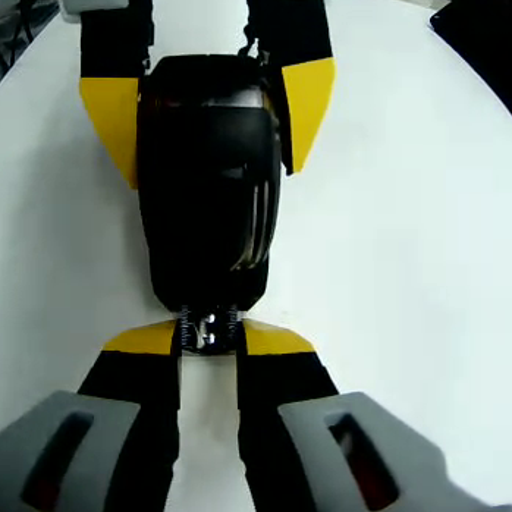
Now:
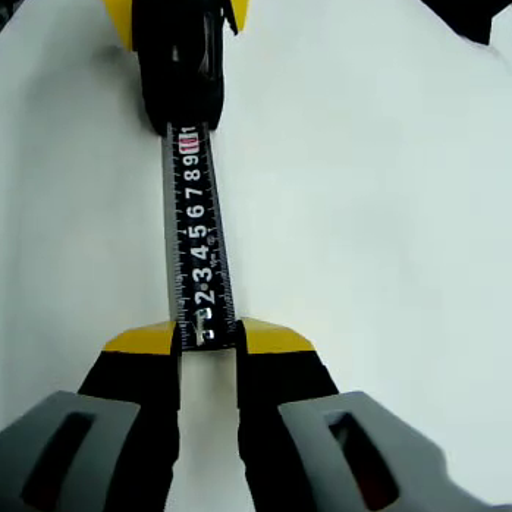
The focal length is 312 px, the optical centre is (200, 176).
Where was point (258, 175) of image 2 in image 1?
hidden
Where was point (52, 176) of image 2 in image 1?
[40, 330]
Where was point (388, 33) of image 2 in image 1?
[449, 125]
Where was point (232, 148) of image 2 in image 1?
hidden
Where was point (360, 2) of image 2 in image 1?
[417, 79]
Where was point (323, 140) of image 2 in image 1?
[378, 307]
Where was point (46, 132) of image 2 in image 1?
[33, 262]
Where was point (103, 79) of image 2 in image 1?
[107, 192]
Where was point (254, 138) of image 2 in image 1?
[296, 310]
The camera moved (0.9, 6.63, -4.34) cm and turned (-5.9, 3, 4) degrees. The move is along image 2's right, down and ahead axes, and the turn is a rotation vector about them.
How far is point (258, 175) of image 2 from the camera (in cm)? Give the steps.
Same point in image 1: hidden, so can't triangulate
Estimated depth: about 16.5 cm
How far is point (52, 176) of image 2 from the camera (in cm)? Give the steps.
Same point in image 1: (40, 330)
Lens distortion: too large to triangulate
Estimated depth: about 16.9 cm
